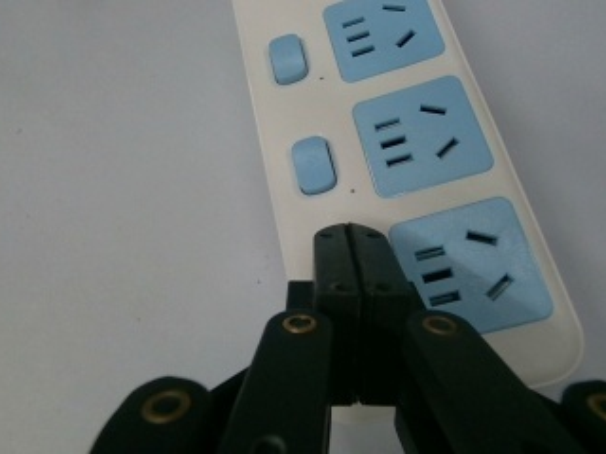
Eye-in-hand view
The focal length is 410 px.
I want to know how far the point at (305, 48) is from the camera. Looks like 5.5 inches.
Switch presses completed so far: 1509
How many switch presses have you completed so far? 1509 switch presses
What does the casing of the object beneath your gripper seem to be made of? Hard plastic
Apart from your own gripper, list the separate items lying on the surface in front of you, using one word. Extension
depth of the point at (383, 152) Estimated at 4.8 inches.
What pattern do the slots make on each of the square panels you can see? Each panel has three parallel slots on one side and two slots angled towards each other on the other.
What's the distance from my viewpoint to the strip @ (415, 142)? I'd estimate 4.8 inches.
